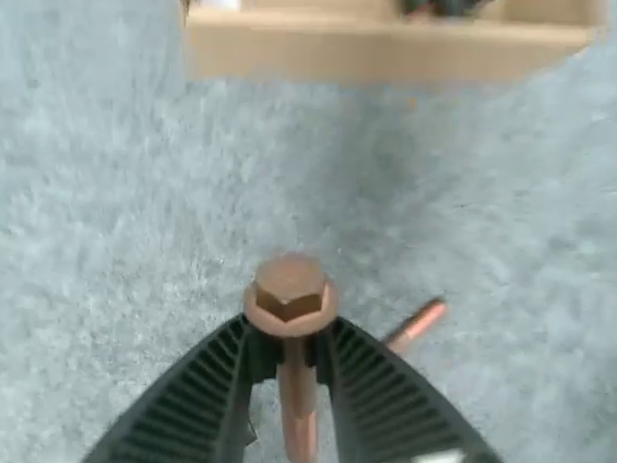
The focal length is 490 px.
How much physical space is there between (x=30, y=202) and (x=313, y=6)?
17.5 centimetres

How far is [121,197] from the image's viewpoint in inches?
9.73

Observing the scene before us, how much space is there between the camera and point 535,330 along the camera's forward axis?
11.79 inches

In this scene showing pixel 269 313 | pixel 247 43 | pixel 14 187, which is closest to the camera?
pixel 269 313

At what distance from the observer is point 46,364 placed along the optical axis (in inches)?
9.41

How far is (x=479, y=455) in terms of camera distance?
0.076 m

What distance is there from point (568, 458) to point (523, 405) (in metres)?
0.048

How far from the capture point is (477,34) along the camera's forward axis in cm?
21.4

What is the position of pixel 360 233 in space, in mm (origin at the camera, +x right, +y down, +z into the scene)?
(29, 1, 275)

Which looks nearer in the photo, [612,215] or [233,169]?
[233,169]

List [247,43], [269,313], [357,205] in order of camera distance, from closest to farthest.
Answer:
1. [269,313]
2. [247,43]
3. [357,205]

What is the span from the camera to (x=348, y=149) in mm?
274

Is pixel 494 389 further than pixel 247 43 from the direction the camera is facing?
Yes

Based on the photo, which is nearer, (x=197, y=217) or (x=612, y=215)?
(x=197, y=217)

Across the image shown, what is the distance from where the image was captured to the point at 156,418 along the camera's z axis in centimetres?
8.6

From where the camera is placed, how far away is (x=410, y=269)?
281 mm

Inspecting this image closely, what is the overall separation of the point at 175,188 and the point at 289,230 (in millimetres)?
63

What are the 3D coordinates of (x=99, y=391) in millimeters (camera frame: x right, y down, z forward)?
(-102, 78, 244)

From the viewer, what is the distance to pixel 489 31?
215 millimetres

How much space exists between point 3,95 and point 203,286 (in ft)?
0.425

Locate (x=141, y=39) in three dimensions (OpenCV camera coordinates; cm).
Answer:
(-8.3, -9.5, 24.9)

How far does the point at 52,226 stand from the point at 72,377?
0.073m

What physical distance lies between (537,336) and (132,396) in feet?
0.771
